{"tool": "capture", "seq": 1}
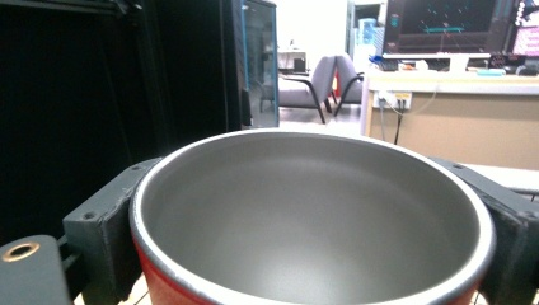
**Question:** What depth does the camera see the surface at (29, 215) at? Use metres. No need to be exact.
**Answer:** 0.9

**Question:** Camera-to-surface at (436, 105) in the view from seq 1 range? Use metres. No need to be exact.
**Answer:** 1.3

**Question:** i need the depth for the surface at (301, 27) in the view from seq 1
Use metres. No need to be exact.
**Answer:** 4.3

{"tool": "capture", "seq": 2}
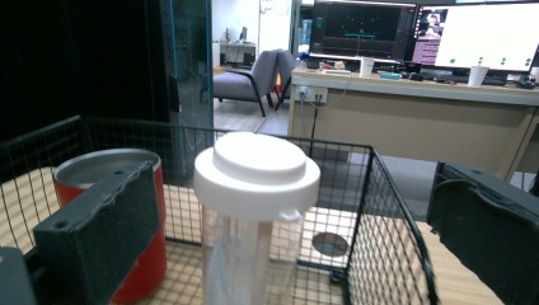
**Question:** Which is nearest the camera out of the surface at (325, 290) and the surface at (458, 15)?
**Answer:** surface at (325, 290)

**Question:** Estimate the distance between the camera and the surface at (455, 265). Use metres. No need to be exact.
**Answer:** 0.4

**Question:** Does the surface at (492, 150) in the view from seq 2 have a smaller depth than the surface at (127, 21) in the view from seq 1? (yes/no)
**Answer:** No.

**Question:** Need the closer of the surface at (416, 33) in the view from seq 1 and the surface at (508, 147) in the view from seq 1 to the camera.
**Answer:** surface at (508, 147) in the view from seq 1

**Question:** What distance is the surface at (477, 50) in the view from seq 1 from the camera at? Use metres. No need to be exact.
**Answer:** 1.5

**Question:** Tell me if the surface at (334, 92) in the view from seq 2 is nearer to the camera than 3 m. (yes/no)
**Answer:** Yes.

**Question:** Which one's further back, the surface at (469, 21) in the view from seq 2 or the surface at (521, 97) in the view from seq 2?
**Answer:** surface at (469, 21) in the view from seq 2

